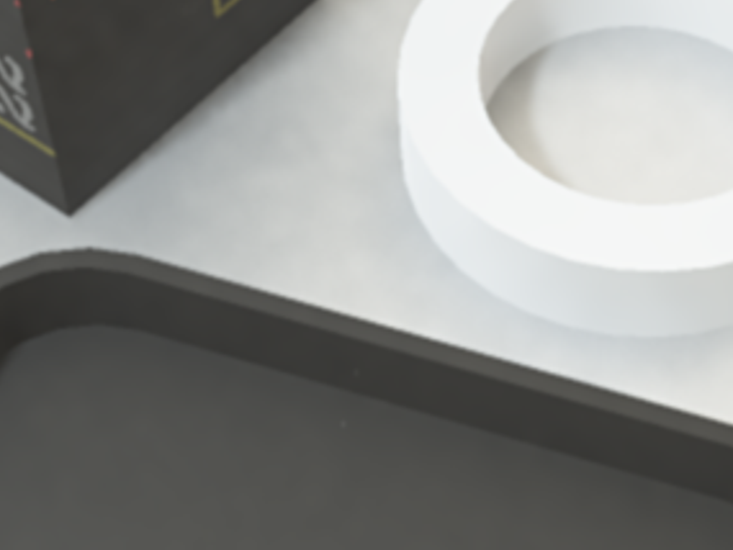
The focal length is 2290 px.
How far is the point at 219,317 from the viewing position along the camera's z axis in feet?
1.591

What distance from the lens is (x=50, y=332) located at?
1.646 ft

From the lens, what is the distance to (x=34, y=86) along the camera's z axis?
490 mm

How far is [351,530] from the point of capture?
1.536ft

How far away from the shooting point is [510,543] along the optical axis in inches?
18.28

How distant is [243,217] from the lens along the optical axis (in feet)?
1.715
